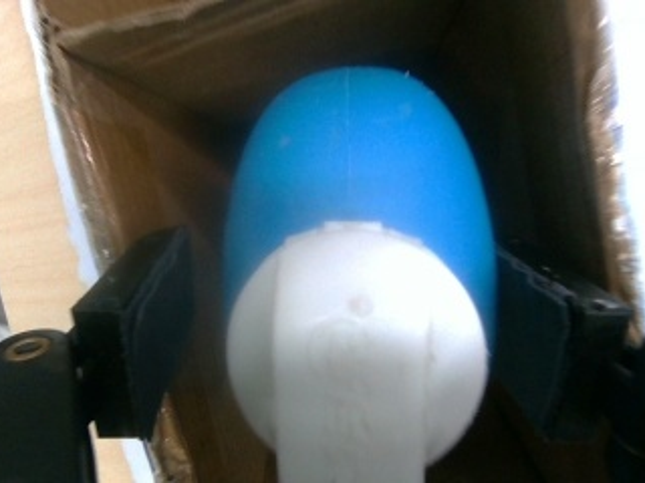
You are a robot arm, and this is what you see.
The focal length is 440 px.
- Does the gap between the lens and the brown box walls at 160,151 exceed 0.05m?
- yes
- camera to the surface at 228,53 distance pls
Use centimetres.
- 10.2cm
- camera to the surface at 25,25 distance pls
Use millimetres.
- 259mm
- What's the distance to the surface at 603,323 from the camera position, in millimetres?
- 66mm
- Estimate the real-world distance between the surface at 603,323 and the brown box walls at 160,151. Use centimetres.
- 10.2cm
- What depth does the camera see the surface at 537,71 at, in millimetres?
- 90mm
